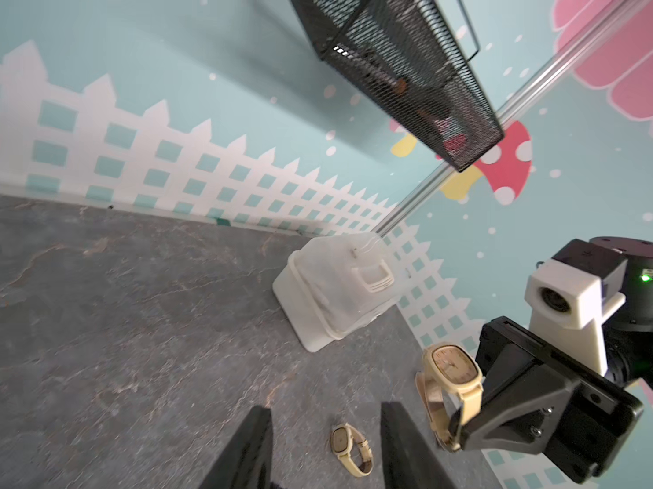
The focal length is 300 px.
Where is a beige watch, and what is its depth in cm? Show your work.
Pixel: (346, 434)
Edge pixels: (335, 426), (369, 473)
Size in the image = √((369 − 335)² + (473 − 426)²) = 58 px
Real size ≈ 8.5 cm
Depth = focal length × real size / size in the image = 300 × 8.5 / 58 = 44.0 cm
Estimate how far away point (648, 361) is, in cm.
24.2
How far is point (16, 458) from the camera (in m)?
0.229
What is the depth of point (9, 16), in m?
0.260
